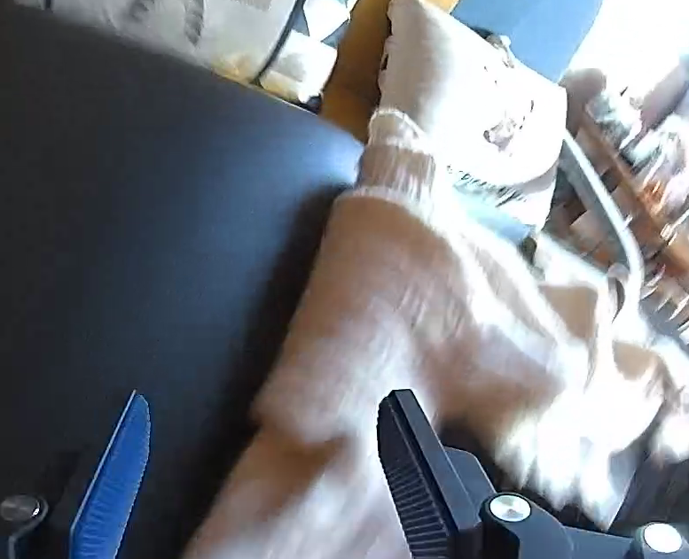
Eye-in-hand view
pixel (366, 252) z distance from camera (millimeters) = 266
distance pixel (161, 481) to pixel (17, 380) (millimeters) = 67
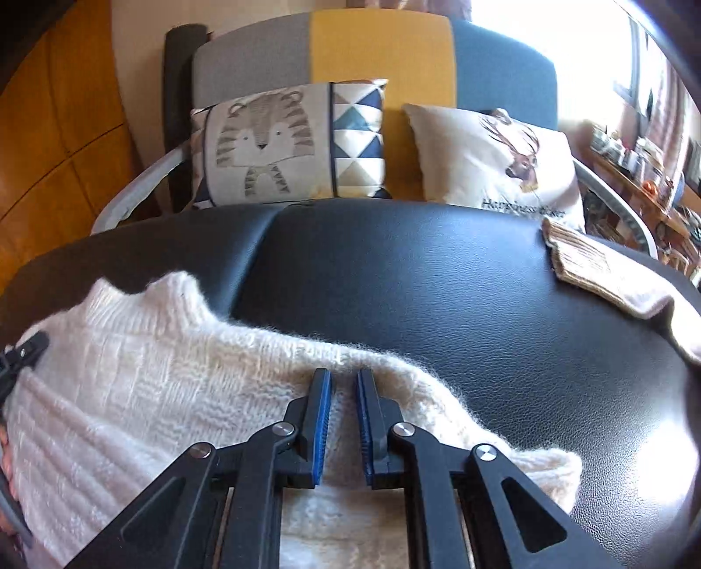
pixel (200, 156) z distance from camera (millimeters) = 535
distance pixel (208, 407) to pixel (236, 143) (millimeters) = 627
